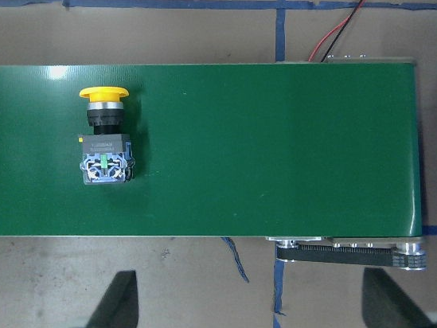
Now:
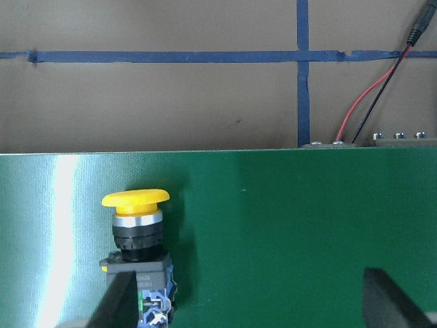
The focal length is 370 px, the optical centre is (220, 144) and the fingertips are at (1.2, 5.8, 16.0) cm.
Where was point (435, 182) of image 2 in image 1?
[372, 90]
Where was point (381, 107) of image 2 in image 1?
[341, 44]
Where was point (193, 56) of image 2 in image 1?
[194, 4]
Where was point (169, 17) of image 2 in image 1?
out of view
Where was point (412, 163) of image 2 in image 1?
[355, 75]
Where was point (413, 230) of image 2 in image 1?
[351, 124]
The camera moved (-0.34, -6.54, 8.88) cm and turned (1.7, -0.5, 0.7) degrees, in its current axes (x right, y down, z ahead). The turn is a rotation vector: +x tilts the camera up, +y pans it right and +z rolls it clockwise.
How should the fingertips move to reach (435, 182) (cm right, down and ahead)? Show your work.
Match in image 1: (372, 90)
Lens distortion: small
With the camera's turn undone = (372, 90) rotated by (-1.7, 0.5, -0.7) degrees = (375, 99)
Shift in y = 99 - 182 = -83 px
Pixels from centre = 99 - 144 = -45 px
Depth = (focal length × move down - pixels from centre × move ahead) / shift = (370 × (-6.54) - (-45) × 8.88) / (-83) = (-2419.8 - (-399.6)) / (-83) = -2020.2 / (-83) = 24.3 cm
Right of the camera = (x - centre x) × depth / focal length = (435 - 220) × 24.3 / 370 = 14.1 cm
Down from the camera = (y - centre y) × depth / focal length = (182 - 144) × 24.3 / 370 = 2.5 cm
Offset = (right, down, depth) - fingertips = (14.1, 2.5, 24.3) - (1.2, 5.8, 16.0) = (12.9, -3.3, 8.3) cm
If I closed now, would that point be between the fingertips? no
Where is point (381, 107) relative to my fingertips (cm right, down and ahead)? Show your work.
Match in image 1: (341, 44)
Lens distortion: small
With the camera's turn undone = (341, 44) rotated by (-1.7, 0.5, -0.7) degrees = (342, 54)
Shift in y = 54 - 107 = -53 px
Pixels from centre = 54 - 144 = -90 px
Depth = (focal length × move down - pixels from centre × move ahead) / shift = (370 × (-6.54) - (-90) × 8.88) / (-53) = (-2419.8 - (-799.2)) / (-53) = -1620.6 / (-53) = 30.6 cm
Right of the camera = (x - centre x) × depth / focal length = (381 - 220) × 30.6 / 370 = 13.3 cm
Down from the camera = (y - centre y) × depth / focal length = (107 - 144) × 30.6 / 370 = -3.1 cm
Offset = (right, down, depth) - fingertips = (13.3, -3.1, 30.6) - (1.2, 5.8, 16.0) = (12.1, -8.9, 14.6) cm
If I closed now, would that point be between the fingertips? no
